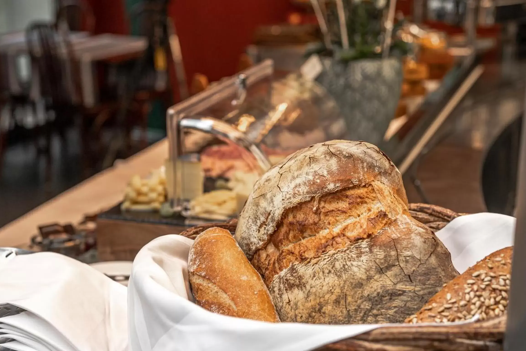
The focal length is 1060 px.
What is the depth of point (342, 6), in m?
2.646
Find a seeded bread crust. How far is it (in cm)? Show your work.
Location: (472, 293)
Opposite edges: (405, 321), (510, 270)
Size in the image = √((510 − 405)² + (321 − 270)²) = 117 px
Actual size ≈ 12.6 cm
Distance from the camera = focal length × actual size ÷ size in the image = 1060 × 12.6 ÷ 117 = 114.2 cm
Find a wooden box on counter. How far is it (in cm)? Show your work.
Location: (132, 232)
Opposite edges: (96, 240), (190, 222)
Size in the image = √((190 − 96)² + (240 − 222)²) = 96 px
Actual size ≈ 19.5 cm
Distance from the camera = focal length × actual size ÷ size in the image = 1060 × 19.5 ÷ 96 = 215.3 cm
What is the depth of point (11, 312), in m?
1.313
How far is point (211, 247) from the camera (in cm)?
133.0
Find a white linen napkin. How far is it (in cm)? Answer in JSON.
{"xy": [224, 341], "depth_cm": 112.3}
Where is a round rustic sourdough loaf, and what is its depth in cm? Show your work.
Location: (340, 239)
Opposite edges: (256, 183), (430, 296)
Size in the image = √((430 − 256)² + (296 − 183)²) = 207 px
Actual size ≈ 26.8 cm
Distance from the camera = focal length × actual size ÷ size in the image = 1060 × 26.8 ÷ 207 = 137.2 cm
